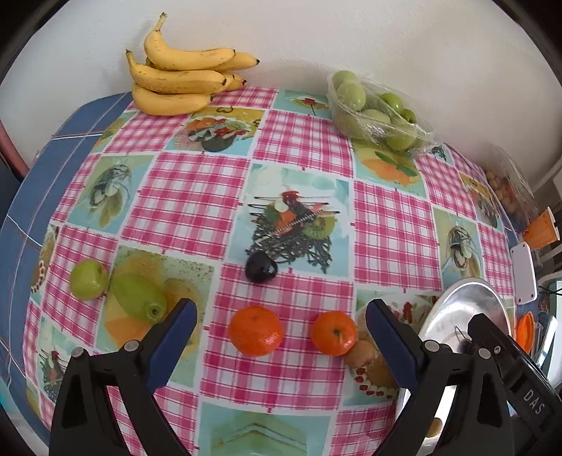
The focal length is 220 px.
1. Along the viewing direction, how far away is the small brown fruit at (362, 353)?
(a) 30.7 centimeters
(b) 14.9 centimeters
(b)
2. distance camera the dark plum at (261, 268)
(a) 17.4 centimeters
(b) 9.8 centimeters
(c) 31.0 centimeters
(a)
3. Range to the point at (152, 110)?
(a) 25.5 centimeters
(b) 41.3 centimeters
(a)
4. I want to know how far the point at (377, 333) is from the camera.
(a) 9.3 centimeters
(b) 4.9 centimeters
(a)
